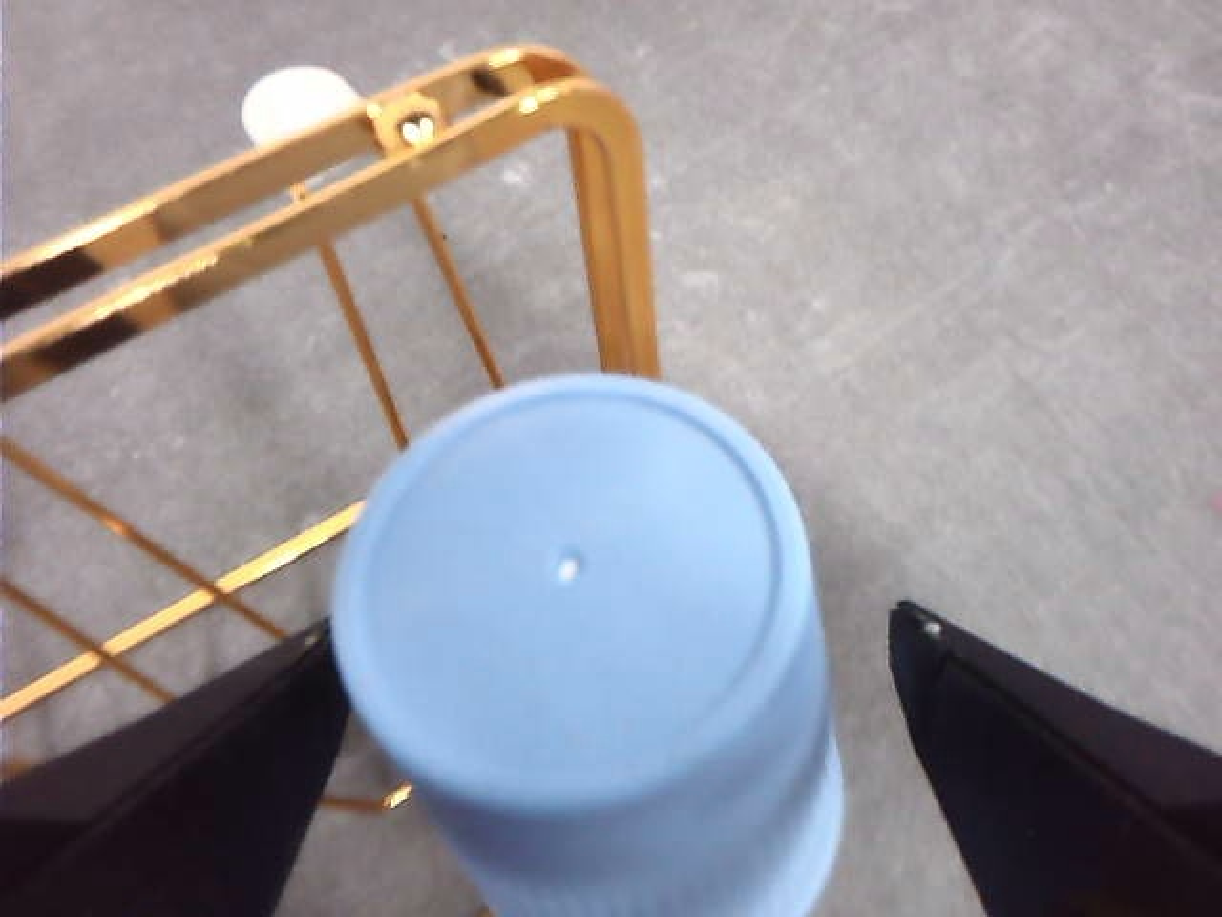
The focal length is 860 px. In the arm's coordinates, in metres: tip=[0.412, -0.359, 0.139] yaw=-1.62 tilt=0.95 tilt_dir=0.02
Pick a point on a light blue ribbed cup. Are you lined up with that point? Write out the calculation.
Light blue ribbed cup: pixel (579, 631)
Going straight down, the gripper lands at: (624, 635)
Offset right in the picture ≈ -0.002 m
Offset up in the picture ≈ -0.013 m
Picture right, in the arm's axes = (cos(yaw), sin(yaw)) = (cos(-1.62), sin(-1.62)) = (-0.049, -0.999)
Picture up, in the arm's axes = (-sin(yaw), cos(yaw)) = (0.999, -0.049)
Move = offset right × picture right + offset up × picture up = -0.002 × (-0.049, -0.999) + (-0.013) × (0.999, -0.049) = (-0.013, 0.003) m
Target = tip + move = (0.412, -0.359) + (-0.013, 0.003) = (0.399, -0.356) m
Distance to move = √((-0.013)² + 0.003²) = 0.013 m
Lined up (within 0.02 m)? 0.013 < 0.02, so yes
